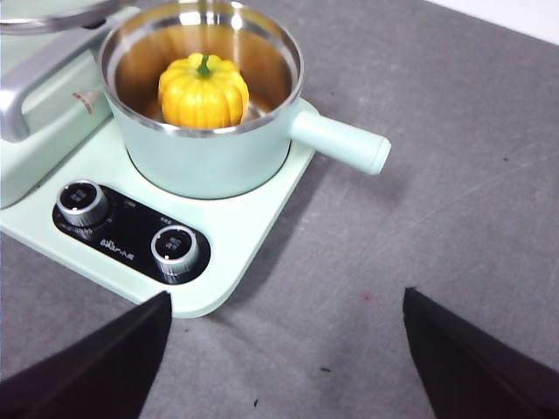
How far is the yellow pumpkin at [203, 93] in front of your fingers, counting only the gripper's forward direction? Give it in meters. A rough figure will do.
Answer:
The yellow pumpkin at [203, 93] is 0.25 m ahead.
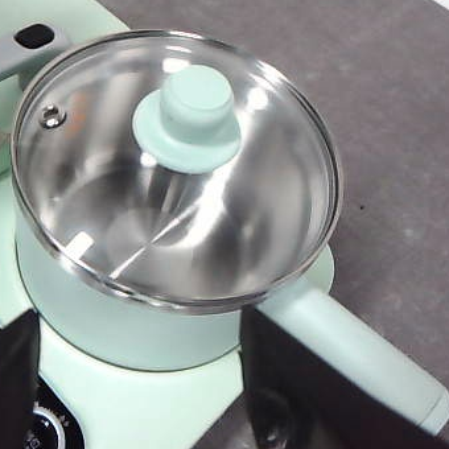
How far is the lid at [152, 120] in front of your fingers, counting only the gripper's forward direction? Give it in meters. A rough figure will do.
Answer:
The lid at [152, 120] is 0.15 m ahead.
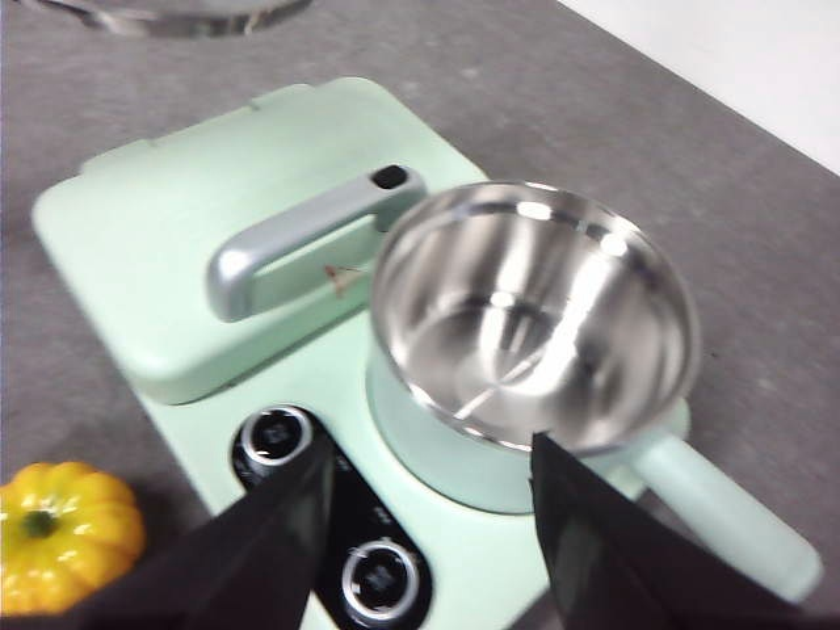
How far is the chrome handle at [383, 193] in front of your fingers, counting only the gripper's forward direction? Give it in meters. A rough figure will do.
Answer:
The chrome handle at [383, 193] is 0.23 m ahead.
